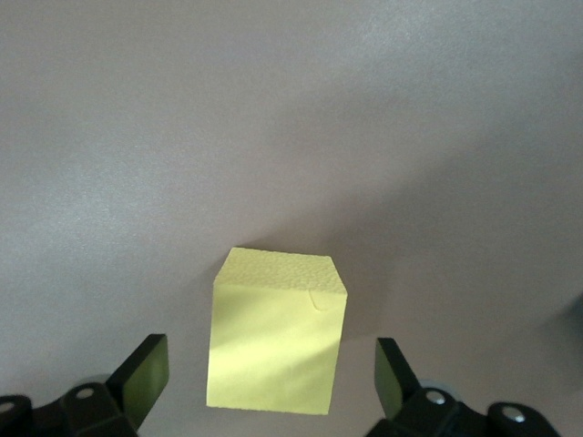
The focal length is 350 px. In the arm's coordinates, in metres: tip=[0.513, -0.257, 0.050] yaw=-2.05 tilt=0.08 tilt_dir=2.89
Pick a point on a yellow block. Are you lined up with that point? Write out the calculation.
Yellow block: at (278, 302)
Spot straight below the gripper: (272, 355)
Error right in the picture ≈ 0.004 m
Error up in the picture ≈ 0.027 m
Picture right, in the arm's axes = (cos(yaw), sin(yaw)) = (cos(-2.05), sin(-2.05)) = (-0.461, -0.887)
Picture up, in the arm's axes = (-sin(yaw), cos(yaw)) = (0.887, -0.461)
Move = error right × picture right + error up × picture up = 0.004 × (-0.461, -0.887) + 0.027 × (0.887, -0.461) = (0.022, -0.016) m
Target = tip + move = (0.513, -0.257) + (0.022, -0.016) = (0.535, -0.273) m
Distance to move = √(0.022² + (-0.016)²) = 0.027 m
Lined up (within 0.02 m)? 0.027 ≥ 0.02, so no
